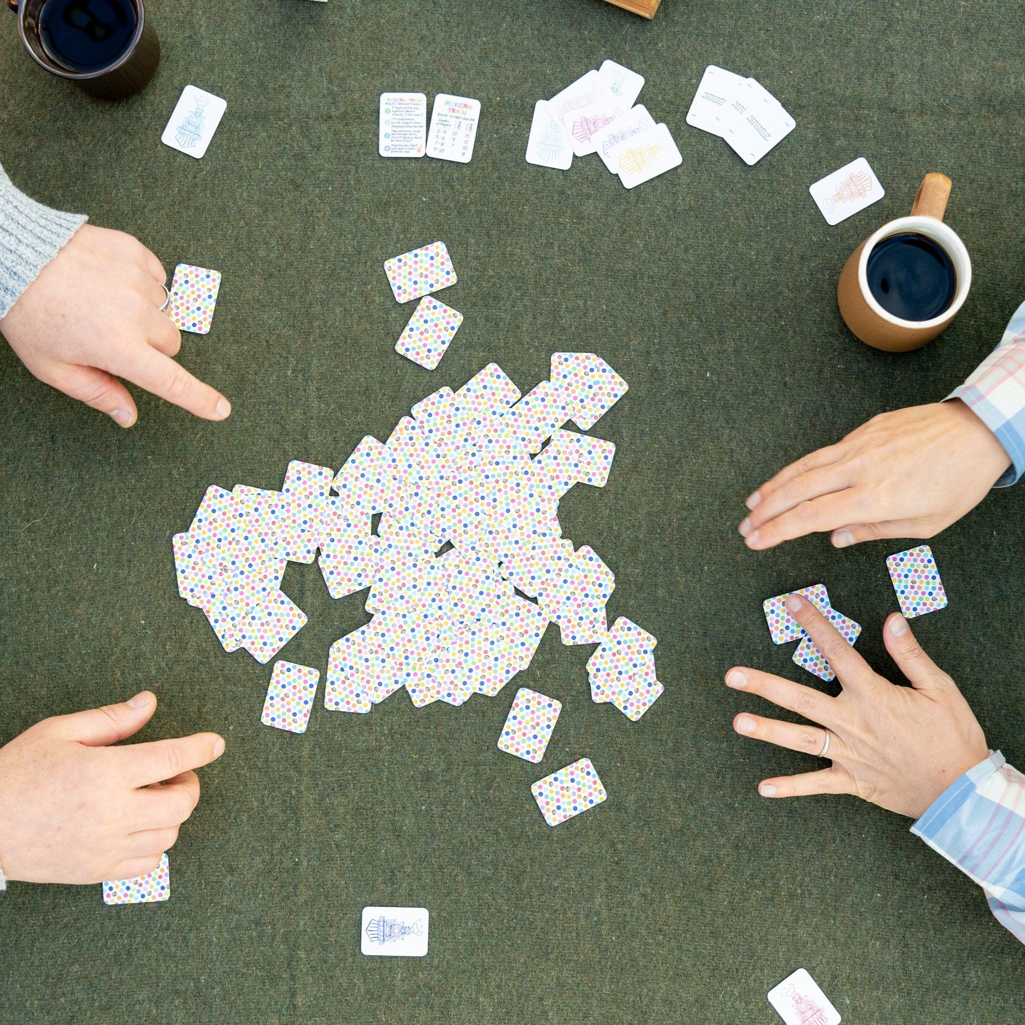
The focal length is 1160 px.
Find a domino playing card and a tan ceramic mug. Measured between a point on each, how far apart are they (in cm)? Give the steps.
Domino playing card: pixel (429, 332), depth ≈ 86.3 cm
Tan ceramic mug: pixel (867, 303), depth ≈ 80.5 cm
Offset across the image ≈ 30.9 cm
Depth offset = 86.3 - 80.5 = 5.8 cm
Distance = √(offset across the image² + depth offset²) = √(30.9² + 5.8²) = 31.4 cm
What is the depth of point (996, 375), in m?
0.731
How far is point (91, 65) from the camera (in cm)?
84.1
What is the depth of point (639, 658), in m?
0.846
